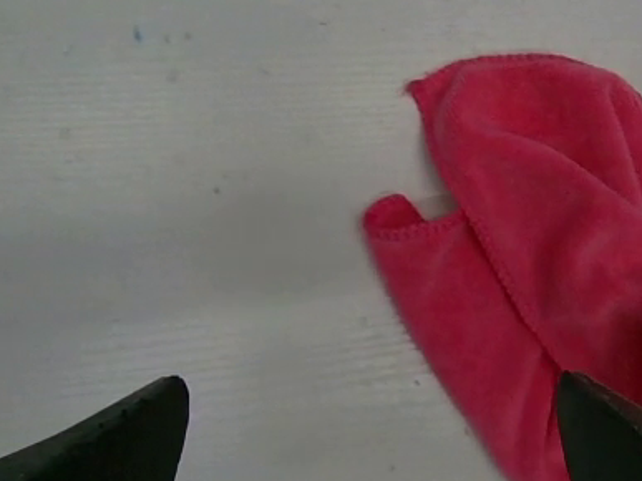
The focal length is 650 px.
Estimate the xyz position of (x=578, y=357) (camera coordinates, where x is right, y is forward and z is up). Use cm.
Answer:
(10.5, 25.1, -4.8)

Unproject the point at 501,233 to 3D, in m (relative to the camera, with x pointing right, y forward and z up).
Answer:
(0.071, 0.249, 0.003)

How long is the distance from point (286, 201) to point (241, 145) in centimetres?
2.7

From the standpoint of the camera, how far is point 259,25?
9.99 inches

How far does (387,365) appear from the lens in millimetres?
270

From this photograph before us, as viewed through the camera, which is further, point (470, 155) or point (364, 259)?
point (364, 259)

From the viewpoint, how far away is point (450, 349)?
26.2 cm

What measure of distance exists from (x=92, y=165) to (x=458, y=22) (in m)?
0.151

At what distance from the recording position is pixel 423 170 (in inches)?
10.27

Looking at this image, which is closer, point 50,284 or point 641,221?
point 641,221

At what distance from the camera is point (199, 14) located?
25.3cm

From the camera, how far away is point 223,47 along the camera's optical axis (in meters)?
0.254

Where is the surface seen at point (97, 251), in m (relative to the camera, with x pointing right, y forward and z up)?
(-0.085, 0.262, -0.004)

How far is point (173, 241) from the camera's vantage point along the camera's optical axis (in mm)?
262

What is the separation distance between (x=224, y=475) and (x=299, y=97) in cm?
15.8

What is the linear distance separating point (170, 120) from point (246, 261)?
0.061 metres

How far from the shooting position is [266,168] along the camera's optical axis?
0.853 ft

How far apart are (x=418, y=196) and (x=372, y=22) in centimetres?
7.0

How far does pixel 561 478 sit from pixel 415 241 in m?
0.126

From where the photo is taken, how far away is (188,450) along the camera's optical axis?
272 millimetres
